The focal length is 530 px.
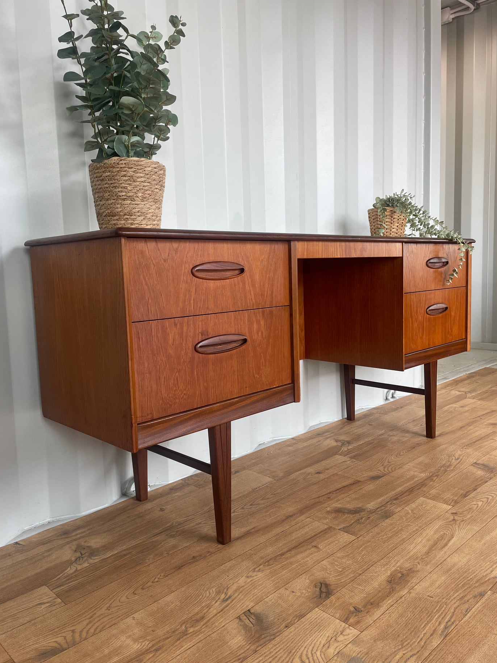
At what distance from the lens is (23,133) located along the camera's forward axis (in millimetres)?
1267

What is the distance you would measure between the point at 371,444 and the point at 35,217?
133cm

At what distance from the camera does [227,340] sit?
3.86ft

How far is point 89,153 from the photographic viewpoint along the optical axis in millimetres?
1393

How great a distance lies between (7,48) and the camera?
1.23m

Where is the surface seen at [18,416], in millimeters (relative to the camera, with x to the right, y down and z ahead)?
(-566, 210, 1311)

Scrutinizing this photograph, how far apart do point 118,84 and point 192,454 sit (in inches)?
43.1

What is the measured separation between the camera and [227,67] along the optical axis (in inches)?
67.2

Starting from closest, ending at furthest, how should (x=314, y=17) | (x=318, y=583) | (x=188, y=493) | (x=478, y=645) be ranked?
(x=478, y=645) → (x=318, y=583) → (x=188, y=493) → (x=314, y=17)

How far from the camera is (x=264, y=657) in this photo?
0.89 meters

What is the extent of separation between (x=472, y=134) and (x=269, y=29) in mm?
2569

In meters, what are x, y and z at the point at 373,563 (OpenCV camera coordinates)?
(0.27, 0.50, 1.16)

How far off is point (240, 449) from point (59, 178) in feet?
3.44

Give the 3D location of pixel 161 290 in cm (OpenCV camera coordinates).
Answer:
(-17, -8, 104)

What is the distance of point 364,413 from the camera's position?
91.0 inches

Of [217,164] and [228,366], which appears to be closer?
[228,366]

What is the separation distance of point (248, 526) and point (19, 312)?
2.55ft

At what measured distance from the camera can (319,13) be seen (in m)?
1.99

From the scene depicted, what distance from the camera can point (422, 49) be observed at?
2490 mm

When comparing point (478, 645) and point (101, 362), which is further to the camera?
point (101, 362)

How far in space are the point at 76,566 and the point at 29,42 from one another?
48.2 inches

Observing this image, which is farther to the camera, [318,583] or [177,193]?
[177,193]

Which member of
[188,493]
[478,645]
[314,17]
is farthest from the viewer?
[314,17]
